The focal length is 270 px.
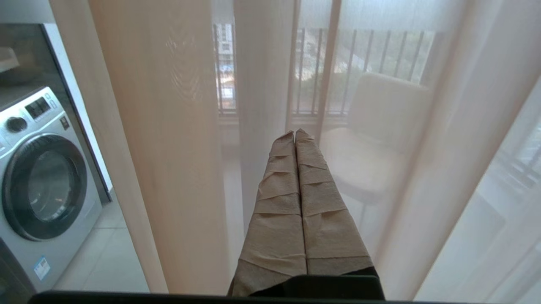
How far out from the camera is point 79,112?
1458 mm

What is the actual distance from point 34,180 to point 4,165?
0.138 metres

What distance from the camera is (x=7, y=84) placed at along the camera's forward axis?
1.258 m

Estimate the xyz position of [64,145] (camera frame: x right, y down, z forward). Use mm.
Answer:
(-1014, -61, 1295)

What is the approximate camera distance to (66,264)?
136.3 cm

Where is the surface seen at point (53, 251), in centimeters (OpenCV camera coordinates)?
(-103.8, 43.8, 126.5)

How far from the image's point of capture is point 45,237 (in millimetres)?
1195

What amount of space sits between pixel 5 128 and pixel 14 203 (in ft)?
0.959

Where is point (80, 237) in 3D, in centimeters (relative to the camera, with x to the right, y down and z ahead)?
(-105.2, 43.4, 146.4)

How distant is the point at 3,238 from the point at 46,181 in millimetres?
278

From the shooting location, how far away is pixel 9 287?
1.158 meters

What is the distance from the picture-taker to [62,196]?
132.1cm

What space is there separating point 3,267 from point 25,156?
453 millimetres

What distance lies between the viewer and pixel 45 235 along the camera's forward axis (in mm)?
1193

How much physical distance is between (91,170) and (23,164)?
478mm

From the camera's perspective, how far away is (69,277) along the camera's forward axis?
4.468 ft

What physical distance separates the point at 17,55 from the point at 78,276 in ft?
3.690

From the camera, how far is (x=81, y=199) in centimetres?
142.9
